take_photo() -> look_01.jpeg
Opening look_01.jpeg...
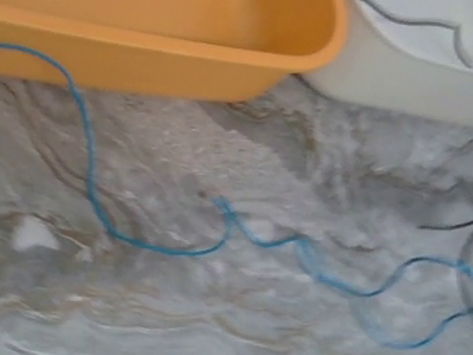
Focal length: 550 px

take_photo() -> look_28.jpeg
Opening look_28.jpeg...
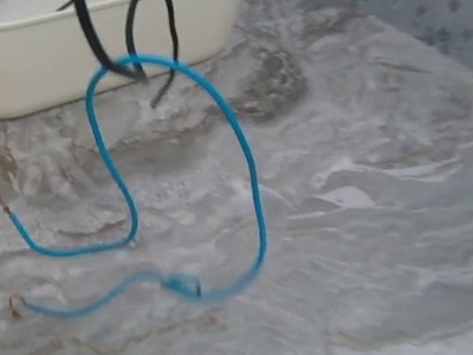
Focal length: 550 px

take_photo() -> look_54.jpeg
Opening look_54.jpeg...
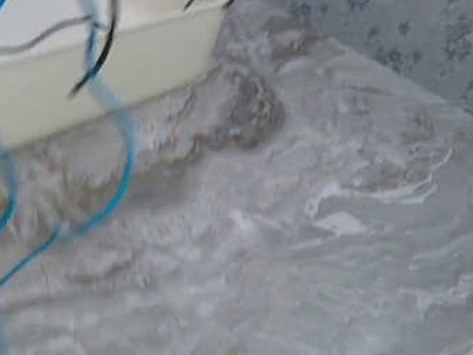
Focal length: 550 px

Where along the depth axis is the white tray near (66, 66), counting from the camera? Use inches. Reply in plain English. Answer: Somewhere near 12.3 inches.
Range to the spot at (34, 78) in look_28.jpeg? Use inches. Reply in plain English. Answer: I'd say 13.0 inches.
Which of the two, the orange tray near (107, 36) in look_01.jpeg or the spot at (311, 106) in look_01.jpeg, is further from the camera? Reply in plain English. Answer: The spot at (311, 106) in look_01.jpeg, I'd say.
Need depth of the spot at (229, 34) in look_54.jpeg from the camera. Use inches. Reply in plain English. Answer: 20.6 inches, roughly.
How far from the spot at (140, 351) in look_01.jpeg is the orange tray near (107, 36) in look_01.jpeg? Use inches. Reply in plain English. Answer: Close to 5.9 inches.
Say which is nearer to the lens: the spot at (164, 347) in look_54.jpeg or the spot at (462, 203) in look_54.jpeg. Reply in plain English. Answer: Looks like the spot at (164, 347) in look_54.jpeg.
